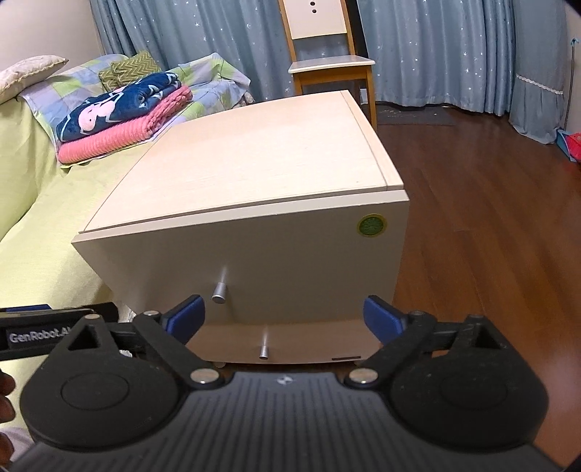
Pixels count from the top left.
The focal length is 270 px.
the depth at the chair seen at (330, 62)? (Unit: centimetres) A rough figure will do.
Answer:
106cm.
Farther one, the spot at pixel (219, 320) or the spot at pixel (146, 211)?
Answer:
The spot at pixel (219, 320).
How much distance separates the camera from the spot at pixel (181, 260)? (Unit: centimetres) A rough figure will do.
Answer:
26cm.
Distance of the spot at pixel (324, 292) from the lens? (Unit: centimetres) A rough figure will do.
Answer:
28cm.
